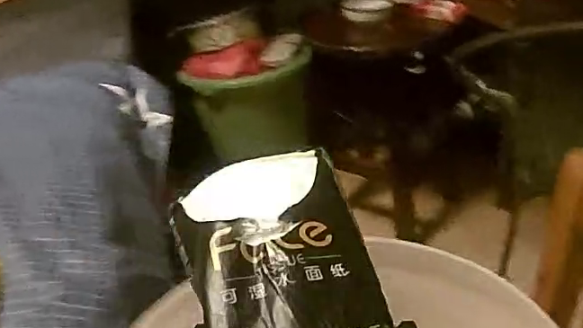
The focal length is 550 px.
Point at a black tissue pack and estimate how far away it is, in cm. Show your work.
Pixel: (297, 316)
Edge pixels: (203, 311), (374, 273)
Span in pixels = sqrt((374 - 203)^2 + (311 - 273)^2) = 175 px
Real span: about 3.9 cm
Depth = focal length * real span / span in pixels = 550 * 3.9 / 175 = 12.3 cm
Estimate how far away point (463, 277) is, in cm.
31.1
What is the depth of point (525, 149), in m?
0.874
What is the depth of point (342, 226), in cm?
13.2
